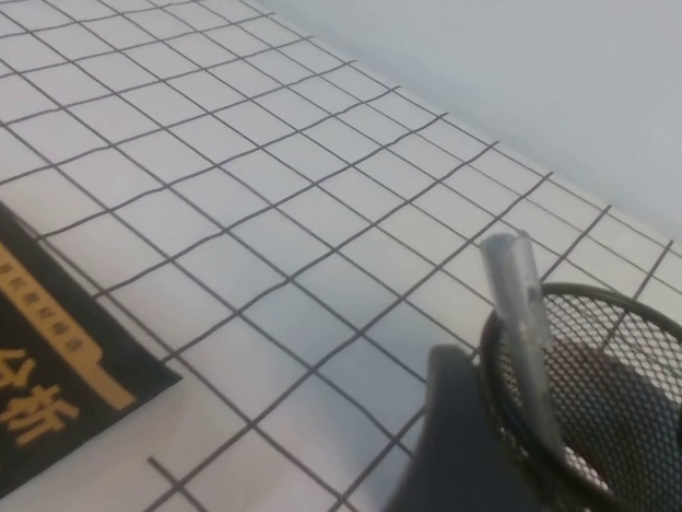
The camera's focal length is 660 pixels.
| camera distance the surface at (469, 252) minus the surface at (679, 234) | -6.6 centimeters |
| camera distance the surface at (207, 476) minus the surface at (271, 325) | -7.2 centimeters |
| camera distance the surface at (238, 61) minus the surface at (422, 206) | 10.2 centimeters |
